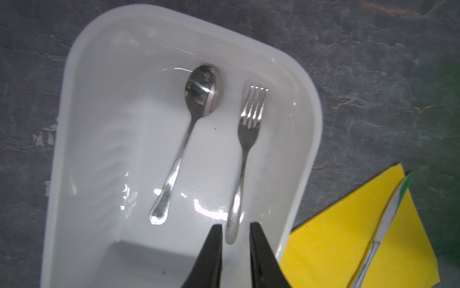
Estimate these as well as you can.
Should a centred tool travel towards or away from the left side of the frame to grab the white tray @ (x=62, y=149)?
[1] towards
[2] away from
1
Say someone nudges the white tray @ (x=62, y=149) straight toward the middle of the picture. Would it slide right or left?
[1] right
[2] left
1
